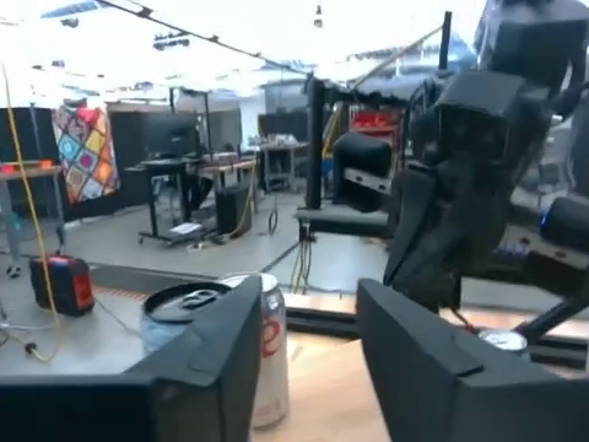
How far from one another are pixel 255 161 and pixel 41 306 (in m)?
3.205

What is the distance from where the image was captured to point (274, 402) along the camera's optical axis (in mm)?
335

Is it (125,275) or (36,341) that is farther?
(125,275)

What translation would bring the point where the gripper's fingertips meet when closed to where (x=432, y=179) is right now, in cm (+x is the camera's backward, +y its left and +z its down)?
(-15.5, -8.5, -4.7)

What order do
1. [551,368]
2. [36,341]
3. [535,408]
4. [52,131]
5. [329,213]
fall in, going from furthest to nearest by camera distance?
[52,131], [36,341], [329,213], [551,368], [535,408]

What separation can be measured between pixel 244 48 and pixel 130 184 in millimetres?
2386

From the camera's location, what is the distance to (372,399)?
37.4cm

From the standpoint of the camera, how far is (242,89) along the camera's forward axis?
212.64 inches

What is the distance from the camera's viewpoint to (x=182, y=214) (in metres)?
4.830

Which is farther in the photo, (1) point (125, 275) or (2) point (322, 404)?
(1) point (125, 275)

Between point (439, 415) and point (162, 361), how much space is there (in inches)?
1.73

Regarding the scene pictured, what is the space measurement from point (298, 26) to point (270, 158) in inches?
68.32

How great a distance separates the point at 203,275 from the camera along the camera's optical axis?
11.716 feet

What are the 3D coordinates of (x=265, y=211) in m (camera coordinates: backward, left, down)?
(-5.329, 0.394, -0.122)

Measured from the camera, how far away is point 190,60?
525.6cm

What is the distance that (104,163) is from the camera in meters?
5.214

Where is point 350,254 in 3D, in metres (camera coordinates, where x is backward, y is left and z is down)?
(-4.000, -0.550, 0.337)

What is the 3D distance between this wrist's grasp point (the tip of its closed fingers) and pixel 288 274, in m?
3.473

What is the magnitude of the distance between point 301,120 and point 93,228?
10.292ft

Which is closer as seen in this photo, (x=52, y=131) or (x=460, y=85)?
(x=460, y=85)

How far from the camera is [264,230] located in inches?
193.84

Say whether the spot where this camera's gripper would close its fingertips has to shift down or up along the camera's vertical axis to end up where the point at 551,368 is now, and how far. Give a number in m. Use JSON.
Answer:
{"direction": "down", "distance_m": 0.217}

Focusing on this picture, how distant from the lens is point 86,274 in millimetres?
2896

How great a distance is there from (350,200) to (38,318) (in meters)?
3.205

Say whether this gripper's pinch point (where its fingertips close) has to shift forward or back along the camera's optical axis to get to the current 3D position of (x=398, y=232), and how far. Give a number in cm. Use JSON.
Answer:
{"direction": "forward", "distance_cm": 14.5}

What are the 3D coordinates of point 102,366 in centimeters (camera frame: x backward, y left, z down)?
(-221.0, 110.4, 83.6)

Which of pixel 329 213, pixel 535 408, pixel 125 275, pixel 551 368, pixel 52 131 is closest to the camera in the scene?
pixel 535 408
